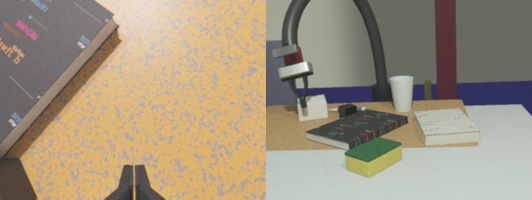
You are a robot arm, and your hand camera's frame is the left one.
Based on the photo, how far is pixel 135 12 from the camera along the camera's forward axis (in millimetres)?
233

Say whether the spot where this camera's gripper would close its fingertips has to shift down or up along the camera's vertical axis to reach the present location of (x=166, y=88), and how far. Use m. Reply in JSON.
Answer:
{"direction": "up", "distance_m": 0.057}

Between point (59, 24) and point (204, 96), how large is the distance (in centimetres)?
14.7

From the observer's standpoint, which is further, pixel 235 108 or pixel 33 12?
pixel 33 12

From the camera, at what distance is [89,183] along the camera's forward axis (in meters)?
0.20

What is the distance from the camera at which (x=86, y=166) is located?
0.678 feet

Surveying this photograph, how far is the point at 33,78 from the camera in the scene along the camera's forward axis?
0.21 metres

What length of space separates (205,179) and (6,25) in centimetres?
23.1

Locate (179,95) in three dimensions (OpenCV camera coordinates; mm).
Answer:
(41, -4, 206)

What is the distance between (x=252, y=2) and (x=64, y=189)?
0.23 meters

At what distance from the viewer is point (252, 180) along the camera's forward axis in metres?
0.18

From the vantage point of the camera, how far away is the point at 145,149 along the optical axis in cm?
20.1

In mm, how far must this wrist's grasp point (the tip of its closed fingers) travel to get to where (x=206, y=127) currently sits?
79

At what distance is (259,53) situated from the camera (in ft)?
0.66

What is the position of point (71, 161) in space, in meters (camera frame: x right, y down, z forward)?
(-0.055, 0.054, 0.210)

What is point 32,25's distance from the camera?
0.743 ft

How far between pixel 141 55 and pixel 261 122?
11.6 cm

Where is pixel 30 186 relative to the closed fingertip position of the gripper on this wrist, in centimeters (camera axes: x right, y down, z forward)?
(-9.1, 3.0, 5.9)

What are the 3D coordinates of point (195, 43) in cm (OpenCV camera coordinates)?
(5.6, -5.1, 21.4)

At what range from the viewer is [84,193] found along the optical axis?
201 mm

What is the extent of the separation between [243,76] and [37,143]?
193 mm

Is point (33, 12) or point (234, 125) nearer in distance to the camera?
point (234, 125)

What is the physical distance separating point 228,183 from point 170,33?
138 millimetres

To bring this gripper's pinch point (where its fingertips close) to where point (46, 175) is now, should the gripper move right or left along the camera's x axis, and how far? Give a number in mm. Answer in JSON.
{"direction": "left", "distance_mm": 78}
